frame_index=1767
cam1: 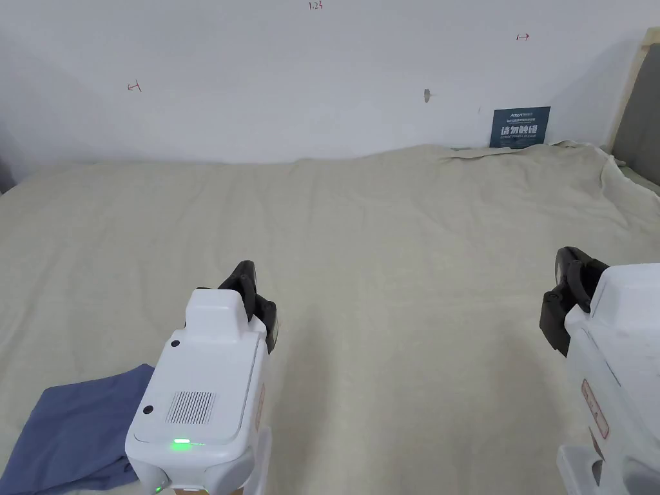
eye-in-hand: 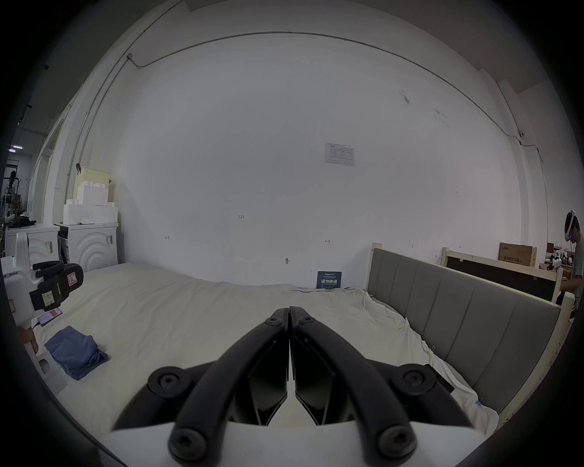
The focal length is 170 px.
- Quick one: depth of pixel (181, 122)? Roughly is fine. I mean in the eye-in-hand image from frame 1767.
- around 110 cm
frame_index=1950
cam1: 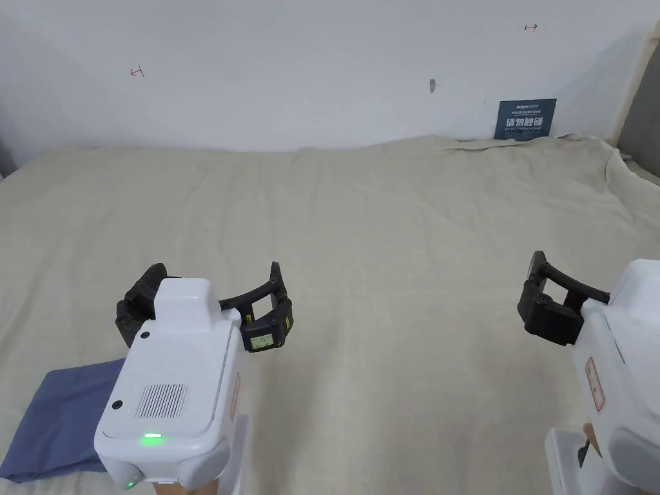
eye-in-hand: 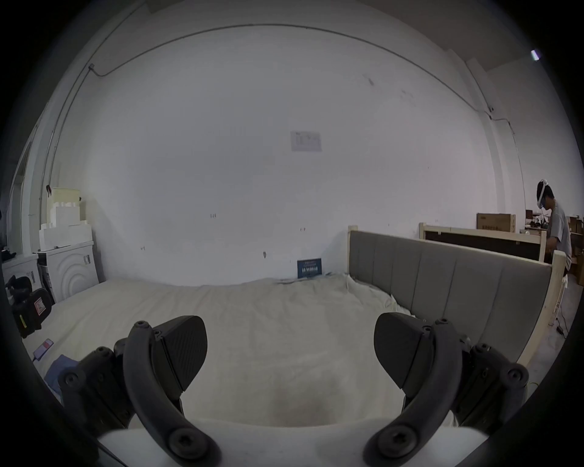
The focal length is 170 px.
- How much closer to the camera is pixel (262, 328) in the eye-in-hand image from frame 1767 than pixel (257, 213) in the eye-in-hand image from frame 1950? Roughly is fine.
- 106 cm
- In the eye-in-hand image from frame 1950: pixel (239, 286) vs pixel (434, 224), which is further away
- pixel (434, 224)
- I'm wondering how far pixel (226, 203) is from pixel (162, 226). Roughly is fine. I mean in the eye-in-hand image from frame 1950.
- around 53 cm
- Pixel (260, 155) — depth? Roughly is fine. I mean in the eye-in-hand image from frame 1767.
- around 114 cm
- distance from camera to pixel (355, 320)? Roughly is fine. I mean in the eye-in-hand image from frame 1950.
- around 58 cm
